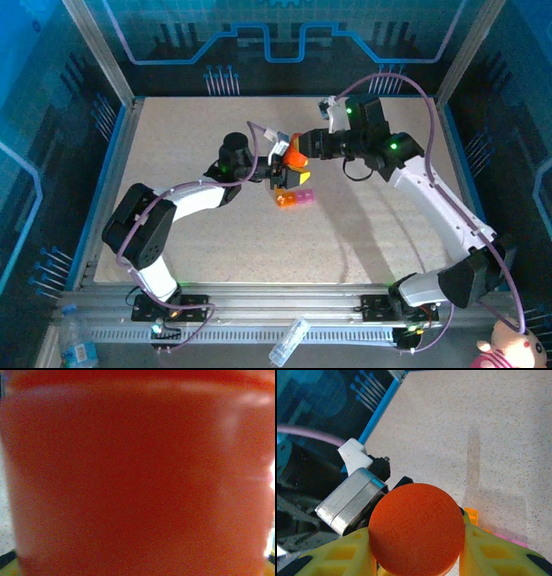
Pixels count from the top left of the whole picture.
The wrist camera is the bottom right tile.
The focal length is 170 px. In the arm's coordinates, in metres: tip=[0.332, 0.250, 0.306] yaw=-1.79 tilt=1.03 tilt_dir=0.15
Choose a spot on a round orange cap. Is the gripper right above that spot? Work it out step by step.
Round orange cap: at (416, 528)
Where the gripper would land: (417, 537)
Offset right in the picture: about 0.009 m
Offset up in the picture: about 0.002 m
Picture right, in the arm's axes = (cos(yaw), sin(yaw)) = (cos(-1.79), sin(-1.79)) = (-0.217, -0.976)
Picture up, in the arm's axes = (-sin(yaw), cos(yaw)) = (0.976, -0.217)
Move = offset right * picture right + offset up * picture up = 0.009 * (-0.217, -0.976) + 0.002 * (0.976, -0.217) = (0.000, -0.009) m
New position = tip + move = (0.332, 0.250) + (0.000, -0.009) = (0.332, 0.241) m
Length of the move = sqrt(0.000^2 + (-0.009)^2) = 0.009 m
Lined up (within 0.02 m)? 0.009 < 0.02, so yes
